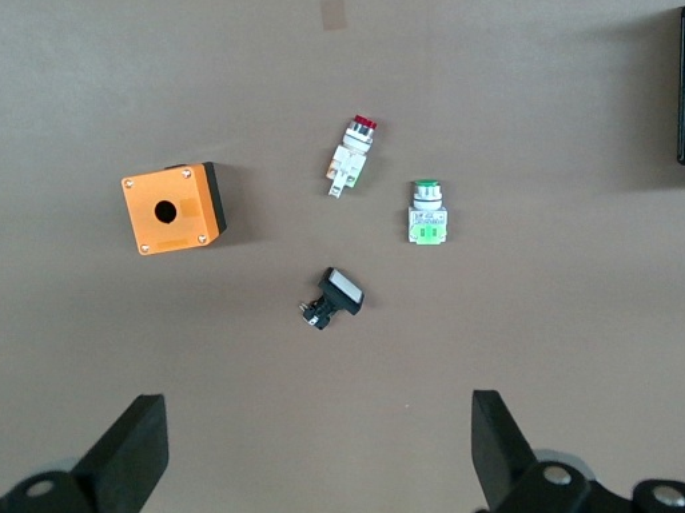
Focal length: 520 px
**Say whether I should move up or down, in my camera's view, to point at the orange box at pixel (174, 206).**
up

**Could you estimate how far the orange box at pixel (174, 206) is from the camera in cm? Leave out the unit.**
49.6

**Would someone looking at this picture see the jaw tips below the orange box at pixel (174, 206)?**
yes

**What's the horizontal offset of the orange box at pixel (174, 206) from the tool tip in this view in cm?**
16.4 to the left

